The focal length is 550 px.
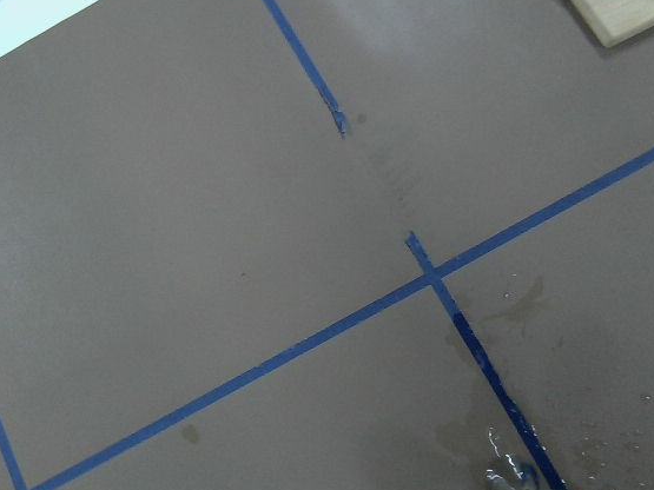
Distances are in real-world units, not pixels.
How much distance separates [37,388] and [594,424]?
1.542 feet

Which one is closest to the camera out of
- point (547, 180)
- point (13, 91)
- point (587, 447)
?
point (587, 447)

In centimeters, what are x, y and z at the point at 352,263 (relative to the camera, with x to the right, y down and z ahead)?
(2.2, 1.6, 47.1)

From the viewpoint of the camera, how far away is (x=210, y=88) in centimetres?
51.3

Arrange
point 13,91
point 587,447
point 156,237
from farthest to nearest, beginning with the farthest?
point 13,91, point 156,237, point 587,447

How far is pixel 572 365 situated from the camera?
43.8 cm

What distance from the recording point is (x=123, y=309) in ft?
1.60

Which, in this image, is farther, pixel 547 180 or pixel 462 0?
pixel 462 0

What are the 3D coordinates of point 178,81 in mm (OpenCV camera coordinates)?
(-141, -156, 518)

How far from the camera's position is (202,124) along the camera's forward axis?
508 mm

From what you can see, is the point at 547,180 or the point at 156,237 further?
the point at 156,237

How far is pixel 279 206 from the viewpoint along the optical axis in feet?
1.60

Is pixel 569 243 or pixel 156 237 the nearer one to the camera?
pixel 569 243

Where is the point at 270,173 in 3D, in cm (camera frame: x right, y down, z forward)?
(-5.1, -6.4, 49.3)

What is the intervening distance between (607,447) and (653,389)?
57 mm

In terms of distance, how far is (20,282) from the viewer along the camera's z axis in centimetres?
50.4

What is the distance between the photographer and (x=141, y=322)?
485 mm

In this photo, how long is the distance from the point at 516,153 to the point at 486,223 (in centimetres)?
6.6

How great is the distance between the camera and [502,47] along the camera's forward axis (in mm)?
487

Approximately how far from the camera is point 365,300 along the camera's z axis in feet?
1.53

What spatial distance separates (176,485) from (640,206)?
448 mm

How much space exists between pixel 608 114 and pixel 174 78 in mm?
391

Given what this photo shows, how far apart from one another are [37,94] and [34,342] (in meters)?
0.24
